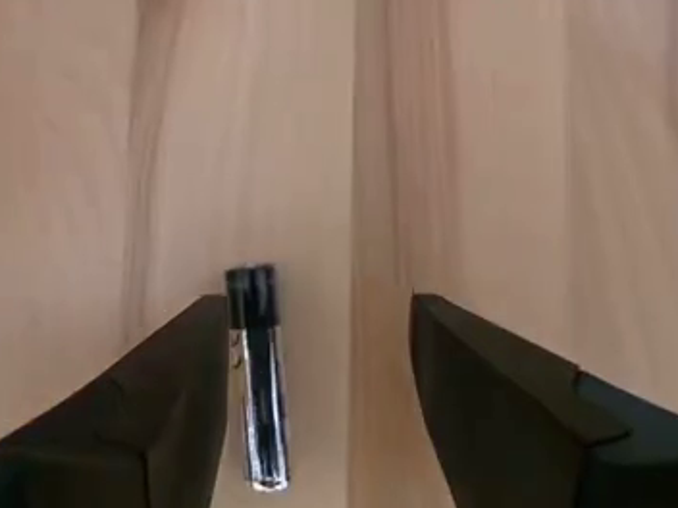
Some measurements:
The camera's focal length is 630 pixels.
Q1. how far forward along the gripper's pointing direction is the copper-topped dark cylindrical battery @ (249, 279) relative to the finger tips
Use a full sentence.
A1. Along where the gripper points, the separation between its tips and the copper-topped dark cylindrical battery is 0.018 meters.

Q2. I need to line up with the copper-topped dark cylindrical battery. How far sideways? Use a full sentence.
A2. The TCP must translate sideways to align with the copper-topped dark cylindrical battery, by 0.013 meters to the left.

